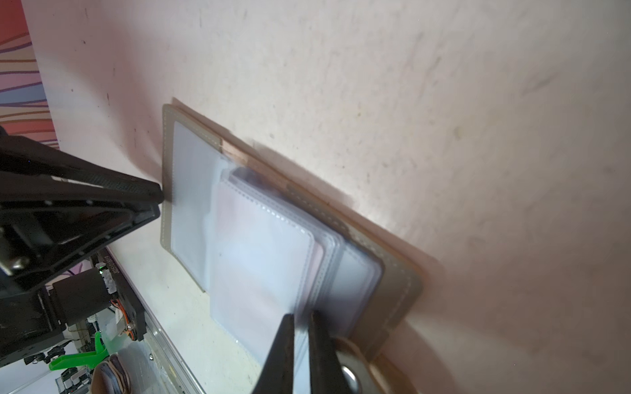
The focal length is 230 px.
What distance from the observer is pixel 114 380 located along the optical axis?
19.51 inches

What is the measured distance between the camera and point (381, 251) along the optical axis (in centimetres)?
7.6

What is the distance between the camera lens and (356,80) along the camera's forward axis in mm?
68

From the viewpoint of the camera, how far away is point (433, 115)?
6.0 cm

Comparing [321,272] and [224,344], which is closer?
[321,272]

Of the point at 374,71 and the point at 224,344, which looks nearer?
the point at 374,71

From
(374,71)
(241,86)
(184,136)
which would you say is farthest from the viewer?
(184,136)

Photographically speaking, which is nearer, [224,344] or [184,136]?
[184,136]

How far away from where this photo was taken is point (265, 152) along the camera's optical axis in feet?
0.31

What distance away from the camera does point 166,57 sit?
0.12 m

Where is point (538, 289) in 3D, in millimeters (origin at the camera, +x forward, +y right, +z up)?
(58, 54, -21)

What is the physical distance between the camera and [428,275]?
0.07 meters

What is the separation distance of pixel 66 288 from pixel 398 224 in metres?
0.44

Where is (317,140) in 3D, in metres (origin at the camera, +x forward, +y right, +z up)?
(0.080, 0.000, 0.019)

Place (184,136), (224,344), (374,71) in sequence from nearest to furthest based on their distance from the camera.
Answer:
(374,71) → (184,136) → (224,344)

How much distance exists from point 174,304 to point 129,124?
0.536 feet

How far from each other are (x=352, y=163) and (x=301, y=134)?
0.072ft

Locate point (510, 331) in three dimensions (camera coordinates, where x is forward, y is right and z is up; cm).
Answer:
(6.4, 5.2, -3.4)

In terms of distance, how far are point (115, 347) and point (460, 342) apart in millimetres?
785

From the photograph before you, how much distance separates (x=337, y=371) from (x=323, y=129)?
0.07 meters

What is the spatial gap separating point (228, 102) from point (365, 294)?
0.09m

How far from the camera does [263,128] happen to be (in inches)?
3.65

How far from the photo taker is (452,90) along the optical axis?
57 mm
